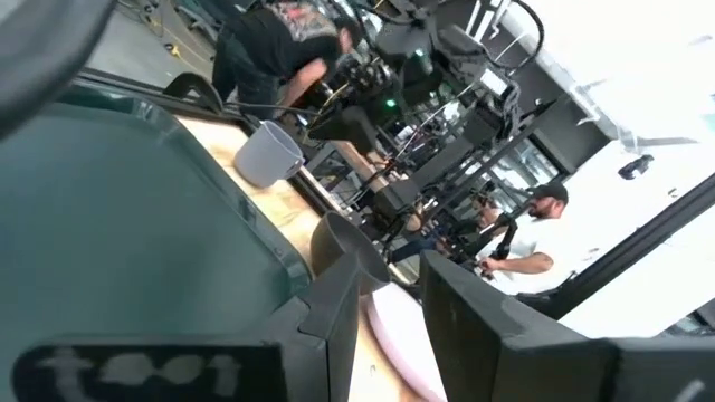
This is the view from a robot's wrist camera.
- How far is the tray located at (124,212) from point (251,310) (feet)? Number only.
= 0.5
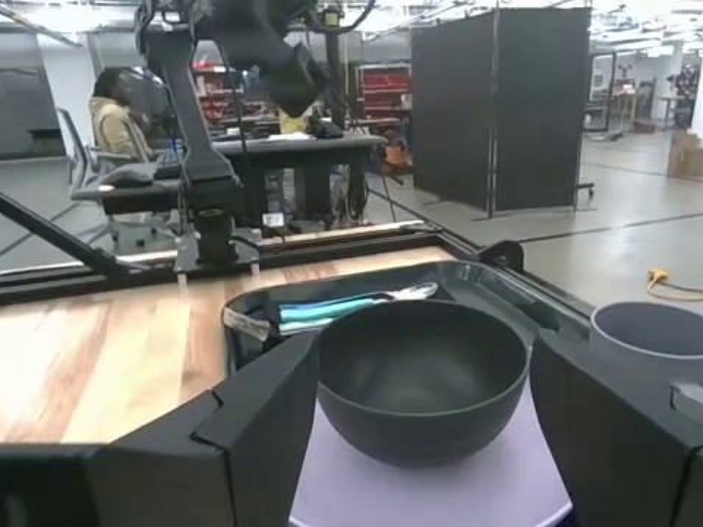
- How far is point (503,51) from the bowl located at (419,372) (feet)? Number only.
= 14.5
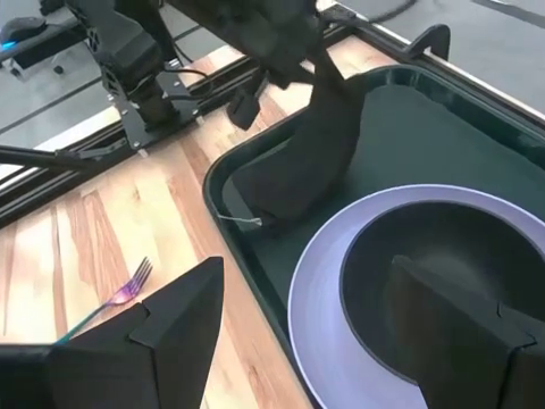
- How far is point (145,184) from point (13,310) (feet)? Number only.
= 0.8
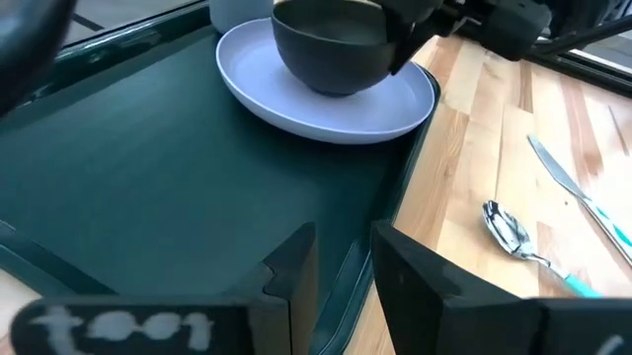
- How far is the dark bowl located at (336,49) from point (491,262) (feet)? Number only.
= 0.7
